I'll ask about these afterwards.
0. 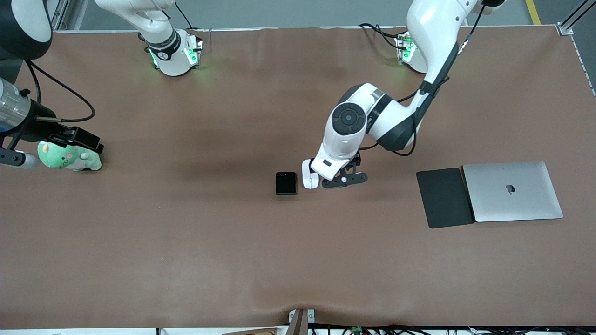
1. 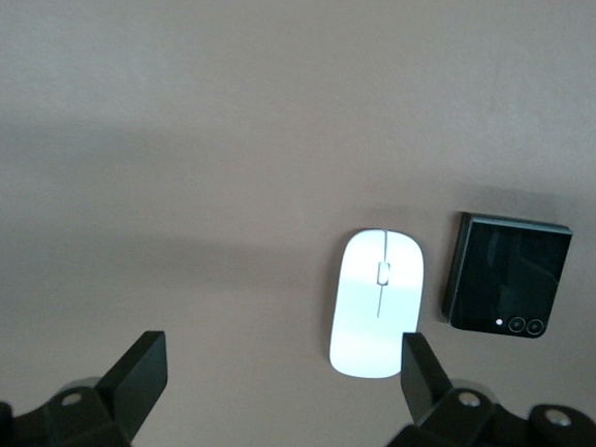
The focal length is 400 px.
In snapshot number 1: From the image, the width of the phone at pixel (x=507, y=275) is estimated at 7.5 cm.
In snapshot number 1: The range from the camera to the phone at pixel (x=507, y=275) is 27.6 cm.
